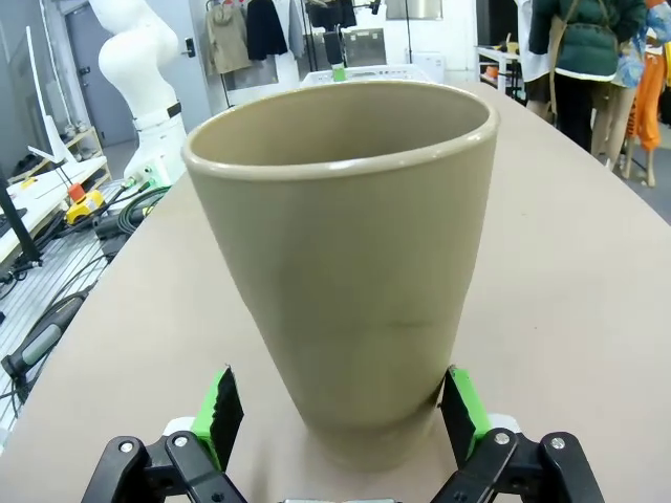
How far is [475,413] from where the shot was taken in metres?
0.104

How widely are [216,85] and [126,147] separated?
1456 millimetres

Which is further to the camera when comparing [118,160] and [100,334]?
[118,160]

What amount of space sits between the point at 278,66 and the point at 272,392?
4.134 meters

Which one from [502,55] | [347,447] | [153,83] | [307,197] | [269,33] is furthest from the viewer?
[269,33]

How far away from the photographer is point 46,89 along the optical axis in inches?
98.25

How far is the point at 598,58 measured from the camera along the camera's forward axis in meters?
1.250

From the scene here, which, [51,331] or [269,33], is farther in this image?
[269,33]

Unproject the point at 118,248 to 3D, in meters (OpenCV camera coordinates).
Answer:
(-0.406, -0.029, 0.630)

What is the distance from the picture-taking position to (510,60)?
7.747 ft

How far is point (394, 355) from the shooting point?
0.102 meters

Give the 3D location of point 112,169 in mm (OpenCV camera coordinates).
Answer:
(-2385, -1011, 3482)

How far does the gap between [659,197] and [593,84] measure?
1.137 metres

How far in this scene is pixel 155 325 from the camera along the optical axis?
0.271 metres

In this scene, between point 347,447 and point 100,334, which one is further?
point 100,334

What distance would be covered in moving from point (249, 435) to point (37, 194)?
1137 millimetres

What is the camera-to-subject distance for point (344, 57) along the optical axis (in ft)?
2.097

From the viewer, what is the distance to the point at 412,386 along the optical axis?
11.6 cm

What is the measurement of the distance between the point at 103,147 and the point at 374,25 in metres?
3.808

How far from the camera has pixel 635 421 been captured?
6.16 inches

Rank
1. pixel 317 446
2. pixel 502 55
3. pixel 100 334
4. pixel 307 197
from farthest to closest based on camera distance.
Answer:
pixel 502 55 > pixel 100 334 > pixel 317 446 > pixel 307 197

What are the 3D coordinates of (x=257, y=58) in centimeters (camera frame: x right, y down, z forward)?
(-82.9, -214.4, 351.0)

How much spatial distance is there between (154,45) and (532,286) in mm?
810
